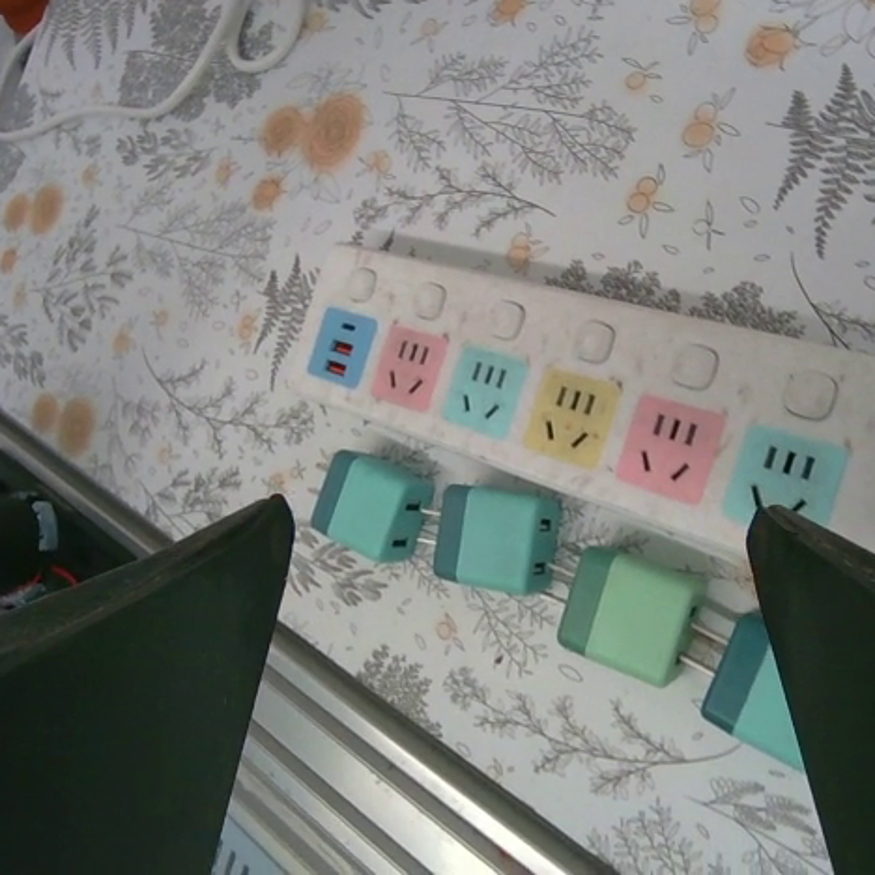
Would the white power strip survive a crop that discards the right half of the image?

no

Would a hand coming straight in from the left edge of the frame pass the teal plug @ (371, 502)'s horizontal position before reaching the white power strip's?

yes

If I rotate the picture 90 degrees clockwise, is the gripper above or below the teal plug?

below

